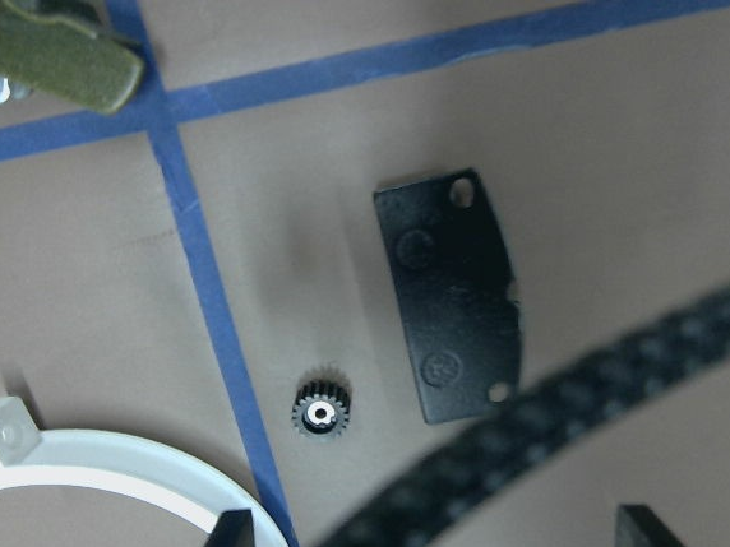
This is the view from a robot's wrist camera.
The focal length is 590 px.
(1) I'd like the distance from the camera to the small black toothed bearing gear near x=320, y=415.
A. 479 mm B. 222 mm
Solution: B.
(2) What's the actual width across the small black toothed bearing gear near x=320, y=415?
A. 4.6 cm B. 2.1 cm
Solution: B.
